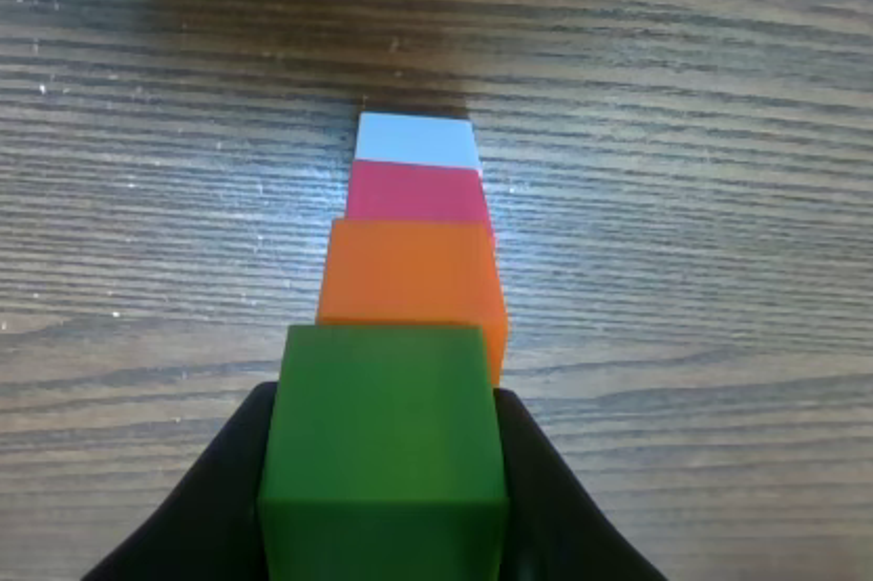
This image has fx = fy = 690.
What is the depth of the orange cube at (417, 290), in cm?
10.0
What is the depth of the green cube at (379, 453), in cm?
7.4
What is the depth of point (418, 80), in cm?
15.5
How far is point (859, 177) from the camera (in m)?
0.165
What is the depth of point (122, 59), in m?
0.154
